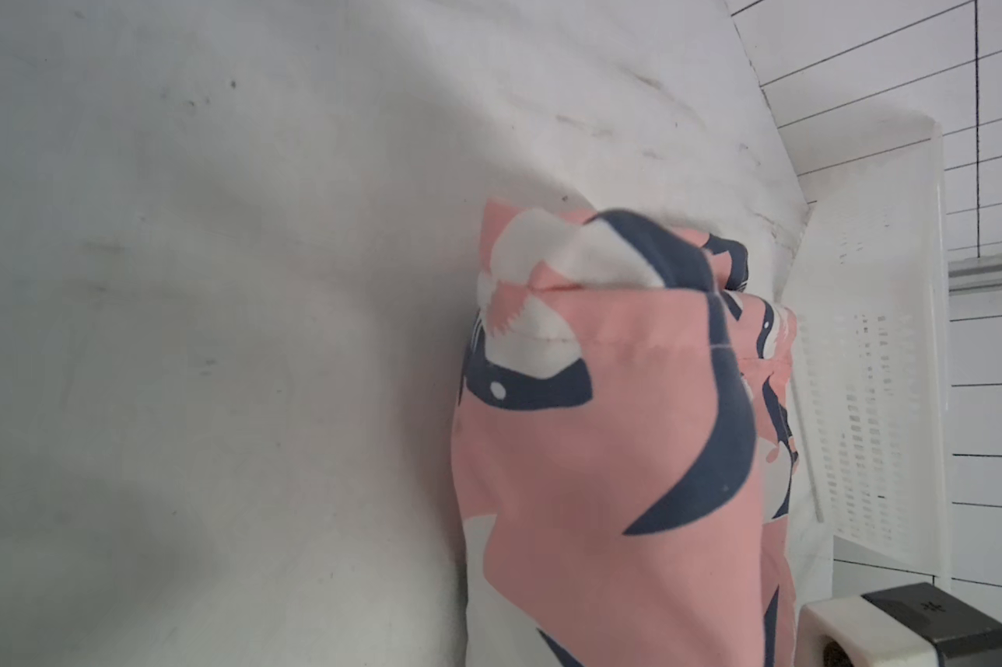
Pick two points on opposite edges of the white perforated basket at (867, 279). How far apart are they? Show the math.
Real size: about 34.9 cm
Opposite edges: (862, 163), (868, 547)
Size in the image = sqrt((868 - 862)^2 + (547 - 163)^2) = 384 px
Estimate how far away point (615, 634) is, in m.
0.120
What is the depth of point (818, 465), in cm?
51.4
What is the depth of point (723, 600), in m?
0.113
